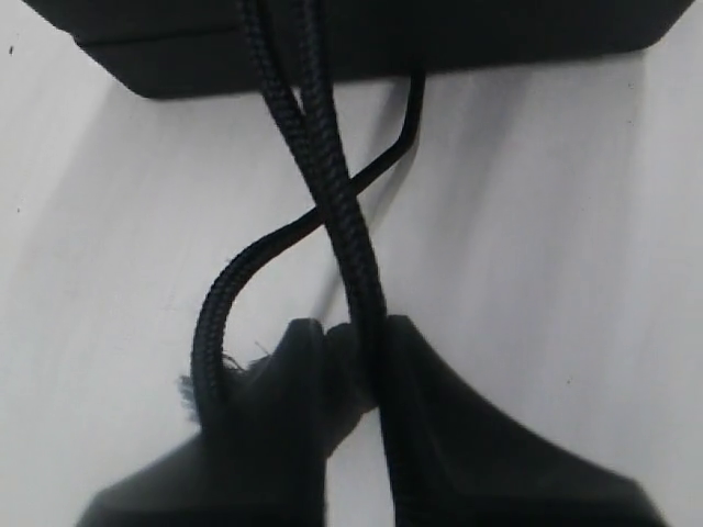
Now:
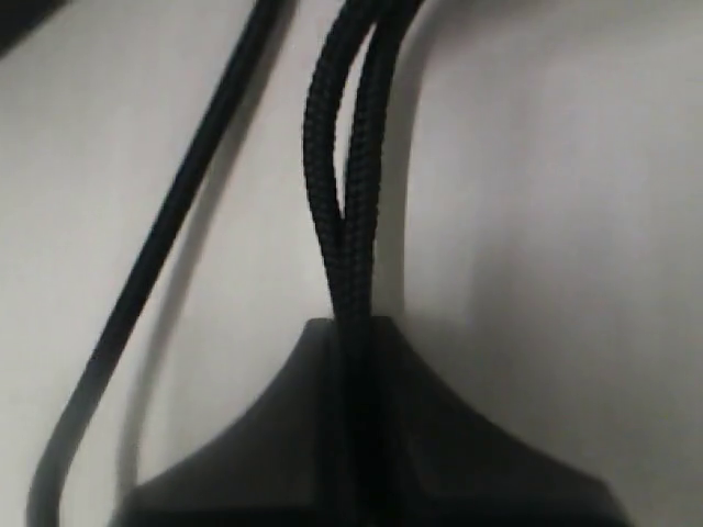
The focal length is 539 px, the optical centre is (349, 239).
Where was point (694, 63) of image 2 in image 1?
[543, 264]
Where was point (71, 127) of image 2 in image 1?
[237, 182]
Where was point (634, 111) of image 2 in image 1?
[516, 275]
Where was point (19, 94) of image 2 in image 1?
[207, 152]
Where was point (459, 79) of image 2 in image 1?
[450, 235]
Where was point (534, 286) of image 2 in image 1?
[457, 336]
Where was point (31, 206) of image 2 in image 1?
[196, 216]
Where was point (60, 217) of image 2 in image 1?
[214, 228]
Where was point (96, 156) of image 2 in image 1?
[248, 203]
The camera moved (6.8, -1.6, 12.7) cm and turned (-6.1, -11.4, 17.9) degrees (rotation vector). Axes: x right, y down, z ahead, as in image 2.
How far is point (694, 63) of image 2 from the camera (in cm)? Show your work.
In image 1: (543, 264)
Lens distortion: small
Without the rotation = (543, 264) rotated by (6.1, 11.4, -17.9) degrees = (664, 122)
Disparity in y = 122 − 63 = 59 px
Pixels from centre = 122 − 239 = -117 px
Depth = (focal length × move down − pixels from centre × move ahead) / disparity = (539 × (-1.6) − (-117) × 12.7) / 59 = (-862.4 − (-1485.9)) / 59 = 623.5 / 59 = 10.6 cm
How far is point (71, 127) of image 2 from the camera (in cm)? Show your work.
In image 1: (237, 182)
Lens distortion: small
Without the rotation = (237, 182) rotated by (6.1, 11.4, -17.9) degrees = (323, 147)
Disparity in x = 323 − 71 = 252 px
Pixels from centre = 323 − 349 = -26 px
Depth = (focal length × move right − pixels from centre × move ahead) / disparity = (539 × 6.8 − (-26) × 12.7) / 252 = (3665.2 − (-330.2)) / 252 = 3995.4 / 252 = 15.9 cm
